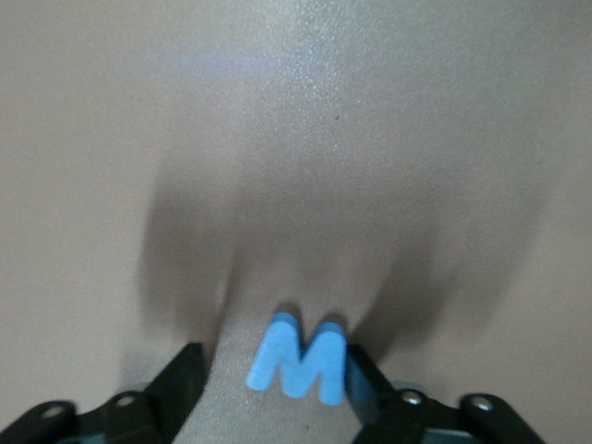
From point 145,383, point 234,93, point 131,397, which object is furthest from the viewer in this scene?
point 145,383

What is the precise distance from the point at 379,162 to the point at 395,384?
3.61 inches

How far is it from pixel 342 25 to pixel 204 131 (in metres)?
0.063

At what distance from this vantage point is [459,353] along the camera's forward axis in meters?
0.145

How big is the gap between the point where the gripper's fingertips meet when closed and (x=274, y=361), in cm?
2.5

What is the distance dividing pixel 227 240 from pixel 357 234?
5.1 cm

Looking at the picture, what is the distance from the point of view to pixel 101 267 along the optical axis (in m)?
0.145

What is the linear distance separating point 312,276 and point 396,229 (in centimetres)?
3.7

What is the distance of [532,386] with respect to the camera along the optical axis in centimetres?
14.7

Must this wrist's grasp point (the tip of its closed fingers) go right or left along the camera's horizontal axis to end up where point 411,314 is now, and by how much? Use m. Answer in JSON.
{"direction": "right", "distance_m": 0.056}

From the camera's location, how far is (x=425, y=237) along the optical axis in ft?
0.452

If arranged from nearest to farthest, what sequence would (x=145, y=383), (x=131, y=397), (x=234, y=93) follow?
(x=131, y=397), (x=234, y=93), (x=145, y=383)

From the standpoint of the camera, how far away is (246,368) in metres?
0.150

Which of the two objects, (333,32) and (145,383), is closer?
(333,32)

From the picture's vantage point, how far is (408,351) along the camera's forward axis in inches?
5.74

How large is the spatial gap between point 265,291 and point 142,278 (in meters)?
0.050

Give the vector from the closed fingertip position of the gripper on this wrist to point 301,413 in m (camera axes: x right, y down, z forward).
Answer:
(0.012, 0.022, -0.012)

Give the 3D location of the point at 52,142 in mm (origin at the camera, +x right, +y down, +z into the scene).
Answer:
(-95, -31, 137)

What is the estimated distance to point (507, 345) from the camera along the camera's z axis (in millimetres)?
144

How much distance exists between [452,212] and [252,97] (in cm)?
8.7

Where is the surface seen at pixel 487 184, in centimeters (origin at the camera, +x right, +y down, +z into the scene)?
(7.1, -1.5, 13.4)

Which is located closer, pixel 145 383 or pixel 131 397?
pixel 131 397

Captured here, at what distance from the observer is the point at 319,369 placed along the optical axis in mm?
141

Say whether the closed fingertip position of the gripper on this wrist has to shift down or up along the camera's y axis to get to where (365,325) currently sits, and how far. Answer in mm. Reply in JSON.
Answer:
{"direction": "up", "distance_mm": 19}

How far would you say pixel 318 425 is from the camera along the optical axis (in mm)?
153

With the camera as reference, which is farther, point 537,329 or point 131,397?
point 537,329

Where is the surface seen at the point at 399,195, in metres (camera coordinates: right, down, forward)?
(0.038, -0.011, 0.136)
